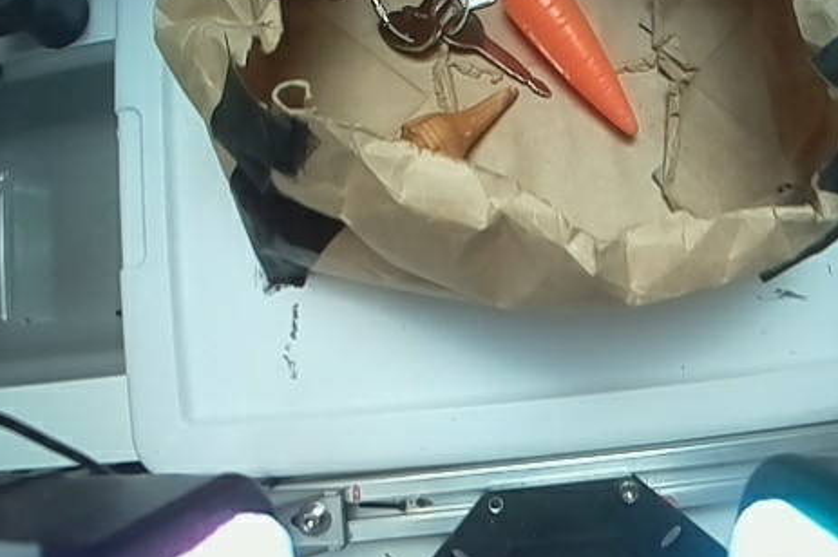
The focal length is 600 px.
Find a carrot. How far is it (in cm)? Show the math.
Pixel: (543, 9)
Opposite edges: (532, 40), (580, 7)
Span in the image = sqrt((580 - 532)^2 + (40 - 7)^2) = 58 px
Physical span: about 2.6 cm
Distance = focal length * physical span / span in the image = 600 * 2.6 / 58 = 26.9 cm
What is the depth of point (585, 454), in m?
0.282
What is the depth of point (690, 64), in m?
0.289
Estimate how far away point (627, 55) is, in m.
0.293
